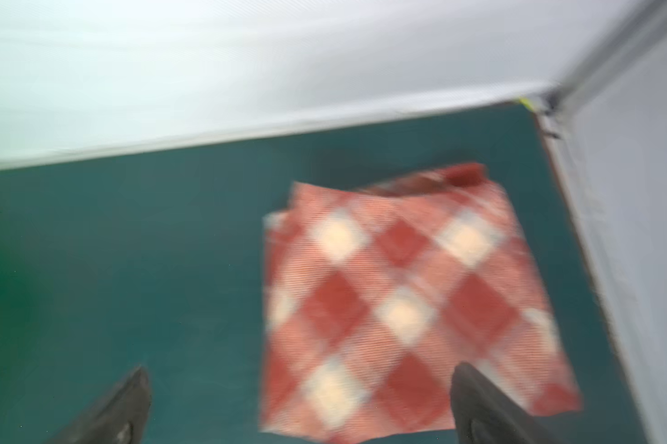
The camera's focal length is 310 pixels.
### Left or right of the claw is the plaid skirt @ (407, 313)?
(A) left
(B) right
B

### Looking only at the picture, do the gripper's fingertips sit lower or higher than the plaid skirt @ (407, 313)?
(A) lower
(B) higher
A

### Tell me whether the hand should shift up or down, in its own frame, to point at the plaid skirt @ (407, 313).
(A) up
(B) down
B

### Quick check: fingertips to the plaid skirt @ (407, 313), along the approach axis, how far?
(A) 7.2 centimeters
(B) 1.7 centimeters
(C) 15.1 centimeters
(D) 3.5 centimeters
C

